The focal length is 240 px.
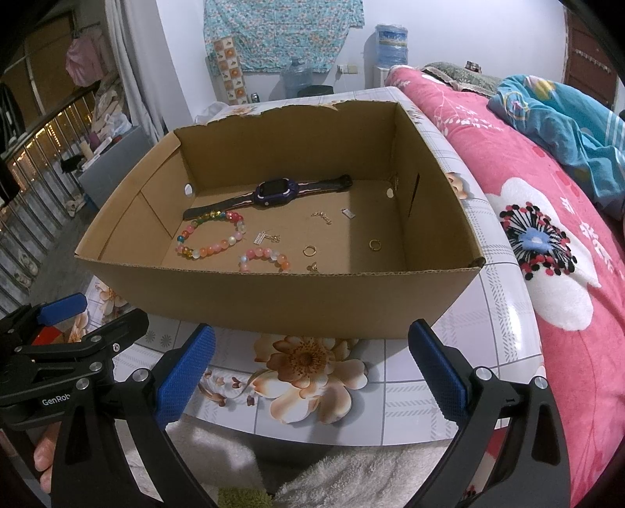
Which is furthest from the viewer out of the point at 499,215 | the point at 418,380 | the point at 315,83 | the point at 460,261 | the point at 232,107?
the point at 315,83

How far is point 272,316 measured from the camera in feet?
0.515

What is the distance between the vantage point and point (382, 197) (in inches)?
11.13

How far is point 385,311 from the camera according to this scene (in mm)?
132

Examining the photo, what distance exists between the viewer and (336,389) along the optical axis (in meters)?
0.168

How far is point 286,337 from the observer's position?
0.199 m

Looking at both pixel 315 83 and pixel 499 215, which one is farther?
pixel 315 83

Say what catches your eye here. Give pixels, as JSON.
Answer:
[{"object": "pink bed", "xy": [547, 242]}, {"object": "thin chain", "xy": [322, 216]}, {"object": "small bracelet", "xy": [265, 255]}]

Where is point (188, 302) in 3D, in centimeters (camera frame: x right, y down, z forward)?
(-8.9, 3.2, 15.8)

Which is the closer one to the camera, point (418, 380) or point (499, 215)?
point (418, 380)

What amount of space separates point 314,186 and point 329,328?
0.193m

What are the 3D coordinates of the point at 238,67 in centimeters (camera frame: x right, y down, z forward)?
(-60.4, -160.1, 147.4)

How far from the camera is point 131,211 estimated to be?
0.207 metres

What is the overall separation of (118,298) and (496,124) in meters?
0.798

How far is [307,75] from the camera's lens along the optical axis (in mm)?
1593

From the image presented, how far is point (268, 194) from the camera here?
0.288 m

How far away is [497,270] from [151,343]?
36.4 cm

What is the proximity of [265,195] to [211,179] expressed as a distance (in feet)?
0.347
